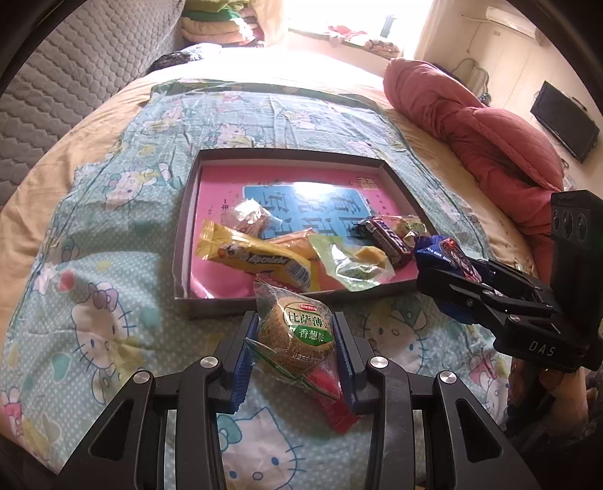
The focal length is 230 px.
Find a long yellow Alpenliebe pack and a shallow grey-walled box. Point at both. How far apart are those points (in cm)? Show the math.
Long yellow Alpenliebe pack: pixel (256, 260), depth ≈ 18.3 cm
Shallow grey-walled box: pixel (185, 226), depth ≈ 21.3 cm
Offset across the image ≈ 8.7 cm
Depth offset = 21.3 - 18.3 = 3.0 cm
Straight-line distance = √(offset across the image² + depth offset²) = √(8.7² + 3.0²) = 9.2 cm
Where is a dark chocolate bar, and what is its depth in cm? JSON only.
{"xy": [384, 238], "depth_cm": 25.5}
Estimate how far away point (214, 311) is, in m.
0.178
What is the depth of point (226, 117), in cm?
39.9
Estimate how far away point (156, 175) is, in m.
0.272
